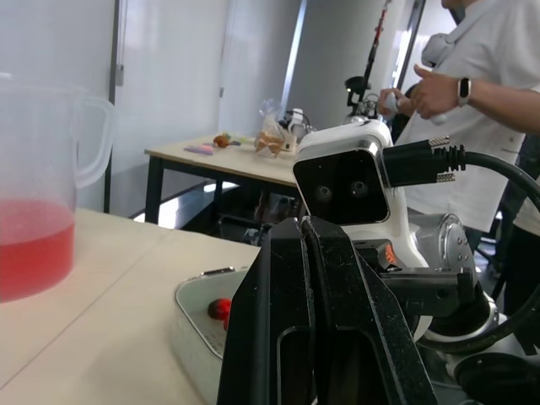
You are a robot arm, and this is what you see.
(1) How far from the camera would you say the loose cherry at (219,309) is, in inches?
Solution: About 15.4 inches.
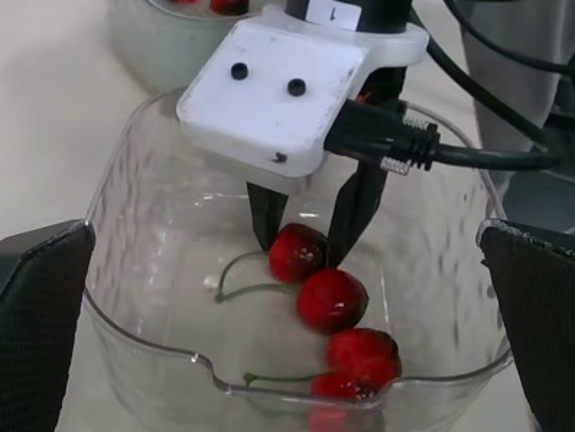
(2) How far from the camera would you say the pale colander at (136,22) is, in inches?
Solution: About 13.5 inches.
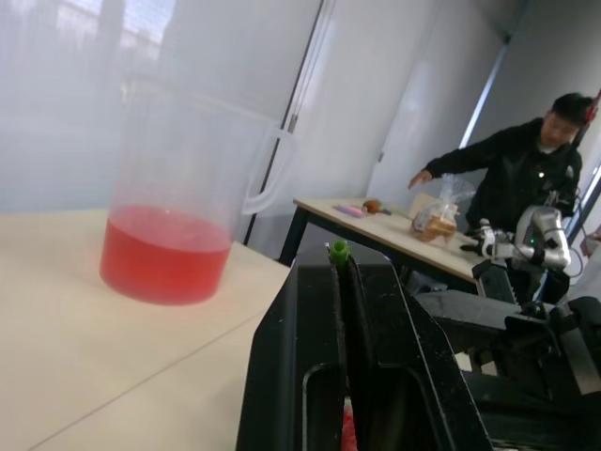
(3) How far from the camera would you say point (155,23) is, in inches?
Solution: About 31.7 inches.
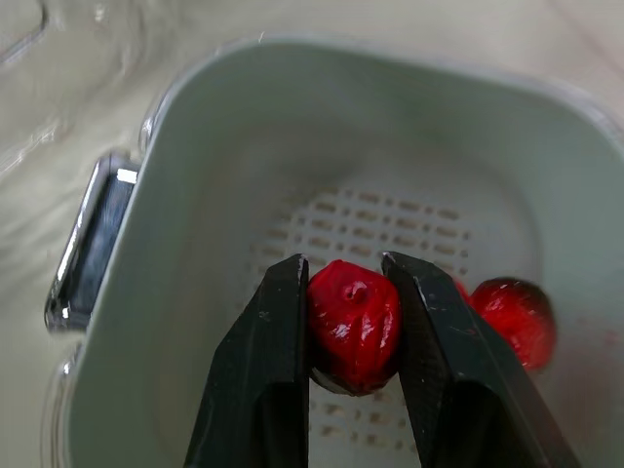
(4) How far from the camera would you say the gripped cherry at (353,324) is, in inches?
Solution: About 2.9 inches.
